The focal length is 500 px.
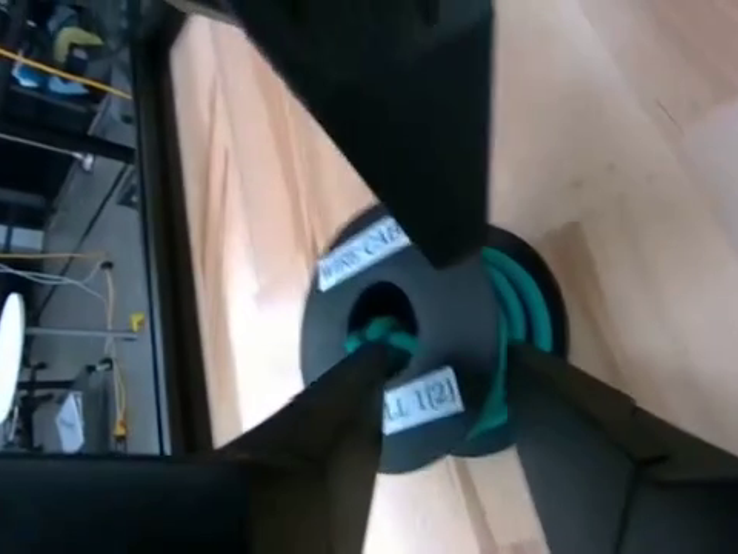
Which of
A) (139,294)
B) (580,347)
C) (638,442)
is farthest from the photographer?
(139,294)

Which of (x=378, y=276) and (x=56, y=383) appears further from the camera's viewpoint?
(x=56, y=383)

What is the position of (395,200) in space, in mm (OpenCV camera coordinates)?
(4, -12, 79)

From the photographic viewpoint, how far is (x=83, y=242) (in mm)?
3584

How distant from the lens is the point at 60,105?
10.534 ft

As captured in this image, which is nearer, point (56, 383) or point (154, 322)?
point (154, 322)

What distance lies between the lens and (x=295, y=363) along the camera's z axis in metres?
0.207

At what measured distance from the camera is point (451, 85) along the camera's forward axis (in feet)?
0.235

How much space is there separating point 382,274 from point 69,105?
3.796 meters

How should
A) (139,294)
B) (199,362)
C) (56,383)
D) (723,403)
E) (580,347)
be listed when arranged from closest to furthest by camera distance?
(723,403) → (580,347) → (199,362) → (139,294) → (56,383)

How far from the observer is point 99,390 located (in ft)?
9.257

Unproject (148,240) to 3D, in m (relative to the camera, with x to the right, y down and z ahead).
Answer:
(-0.129, -0.021, 0.296)

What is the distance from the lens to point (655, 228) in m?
0.111

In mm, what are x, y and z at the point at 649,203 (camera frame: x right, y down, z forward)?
(65, -17, 113)

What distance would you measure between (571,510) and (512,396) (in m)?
0.027

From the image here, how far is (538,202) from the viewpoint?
0.134 meters

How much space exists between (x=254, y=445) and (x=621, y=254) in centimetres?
9.6

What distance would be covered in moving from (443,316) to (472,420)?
2.3 centimetres

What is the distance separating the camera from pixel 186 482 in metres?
0.035

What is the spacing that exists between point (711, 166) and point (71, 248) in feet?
14.292

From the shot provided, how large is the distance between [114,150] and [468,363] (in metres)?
2.877

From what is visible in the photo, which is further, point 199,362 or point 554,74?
point 199,362

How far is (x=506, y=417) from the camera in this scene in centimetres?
11.2
